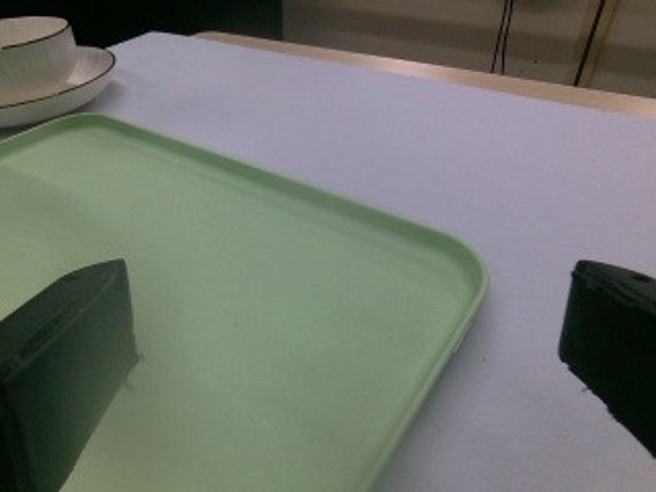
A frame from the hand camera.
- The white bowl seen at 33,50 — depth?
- Maybe 36.3 centimetres.
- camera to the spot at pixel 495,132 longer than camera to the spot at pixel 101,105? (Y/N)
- N
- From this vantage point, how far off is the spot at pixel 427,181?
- It's roughly 29.9 centimetres from the lens.
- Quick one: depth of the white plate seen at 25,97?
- That's 38.2 centimetres.
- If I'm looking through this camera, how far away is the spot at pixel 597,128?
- I'd say 34.4 centimetres.
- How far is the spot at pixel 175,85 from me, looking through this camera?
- 46.1 centimetres, roughly.
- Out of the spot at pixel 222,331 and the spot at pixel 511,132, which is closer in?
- The spot at pixel 222,331, by the look of it.
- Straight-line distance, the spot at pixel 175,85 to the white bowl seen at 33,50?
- Roughly 13.2 centimetres in a straight line.
